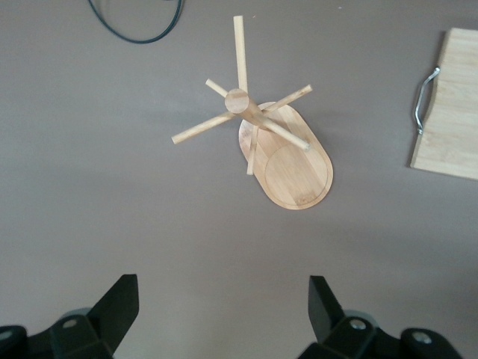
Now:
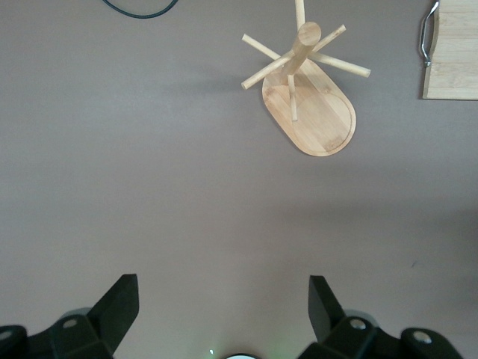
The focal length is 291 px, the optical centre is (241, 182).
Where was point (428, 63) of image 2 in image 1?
[420, 130]
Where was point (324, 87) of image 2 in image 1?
[303, 138]
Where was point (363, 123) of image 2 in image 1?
[341, 181]
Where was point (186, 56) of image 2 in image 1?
[170, 85]
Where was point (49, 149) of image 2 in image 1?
[31, 153]
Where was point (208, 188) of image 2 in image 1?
[172, 219]
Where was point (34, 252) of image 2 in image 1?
[2, 248]
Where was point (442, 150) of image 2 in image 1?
[425, 226]
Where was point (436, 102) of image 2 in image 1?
[424, 173]
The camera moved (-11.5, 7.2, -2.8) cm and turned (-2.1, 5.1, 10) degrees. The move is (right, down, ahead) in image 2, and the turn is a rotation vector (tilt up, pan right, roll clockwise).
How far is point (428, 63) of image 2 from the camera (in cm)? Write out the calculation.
Same point in image 1: (420, 130)
Lens distortion: small
Corrected for the turn = (420, 130) rotated by (2.1, -5.1, -10) degrees = (376, 95)
Shift in x = 376 - 428 = -52 px
Pixels from centre = 376 - 241 = 135 px
Depth = (focal length * move right - pixels from centre * move ahead) / shift = (291 * (-11.5) - 135 * (-2.8)) / (-52) = (-3346.5 - (-378)) / (-52) = -2968.5 / (-52) = 57.1 cm
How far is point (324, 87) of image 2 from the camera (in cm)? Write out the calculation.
Same point in image 1: (303, 138)
Lens distortion: small
Corrected for the turn = (303, 138) rotated by (2.1, -5.1, -10) degrees = (267, 120)
Shift in x = 267 - 324 = -57 px
Pixels from centre = 267 - 241 = 26 px
Depth = (focal length * move right - pixels from centre * move ahead) / shift = (291 * (-11.5) - 26 * (-2.8)) / (-57) = (-3346.5 - (-72.8)) / (-57) = -3273.7 / (-57) = 57.4 cm
